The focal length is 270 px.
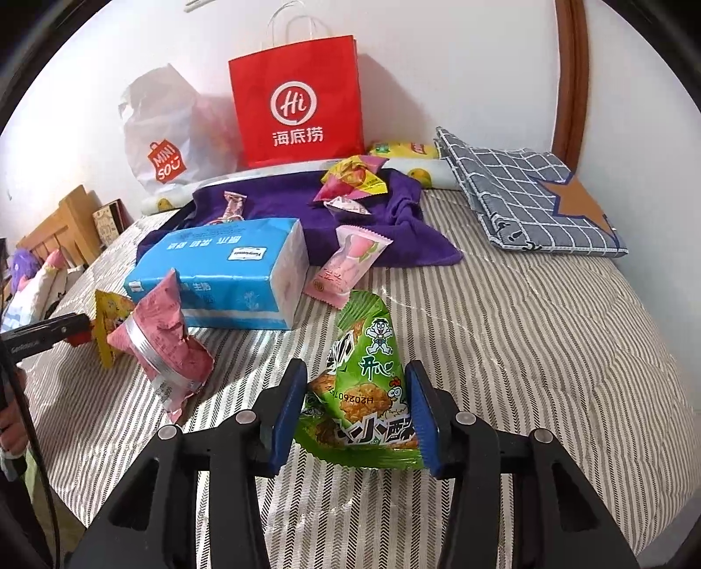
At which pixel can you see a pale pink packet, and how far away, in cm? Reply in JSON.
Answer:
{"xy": [346, 267], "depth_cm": 21.2}

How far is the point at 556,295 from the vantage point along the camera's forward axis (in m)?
0.211

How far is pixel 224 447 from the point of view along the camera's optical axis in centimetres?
6.1

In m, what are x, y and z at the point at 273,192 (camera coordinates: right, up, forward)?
(-0.133, 0.170, 0.399)

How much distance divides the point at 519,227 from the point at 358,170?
212mm

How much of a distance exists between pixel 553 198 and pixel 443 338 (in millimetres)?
336

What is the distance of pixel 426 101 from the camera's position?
16.90 inches

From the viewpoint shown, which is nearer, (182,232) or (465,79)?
(182,232)

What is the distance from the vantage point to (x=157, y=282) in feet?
0.551

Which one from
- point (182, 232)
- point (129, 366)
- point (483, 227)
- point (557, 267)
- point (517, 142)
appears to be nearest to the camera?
point (129, 366)

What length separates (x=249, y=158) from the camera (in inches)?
17.40

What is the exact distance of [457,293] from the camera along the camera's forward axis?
0.727 feet

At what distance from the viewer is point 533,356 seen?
6.57 inches

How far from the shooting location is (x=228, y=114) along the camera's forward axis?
1.466ft

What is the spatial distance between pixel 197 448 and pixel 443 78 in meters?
0.626

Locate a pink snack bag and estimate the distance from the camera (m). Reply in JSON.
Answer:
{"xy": [162, 346], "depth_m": 0.130}

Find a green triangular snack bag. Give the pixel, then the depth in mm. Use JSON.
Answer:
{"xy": [363, 390], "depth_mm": 104}

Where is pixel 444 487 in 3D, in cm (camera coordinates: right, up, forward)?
(4.7, -10.1, 11.2)

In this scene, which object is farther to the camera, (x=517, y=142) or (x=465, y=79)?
(x=517, y=142)

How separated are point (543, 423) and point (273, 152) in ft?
1.761

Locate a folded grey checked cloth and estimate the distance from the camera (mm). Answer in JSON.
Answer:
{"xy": [525, 193], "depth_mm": 326}
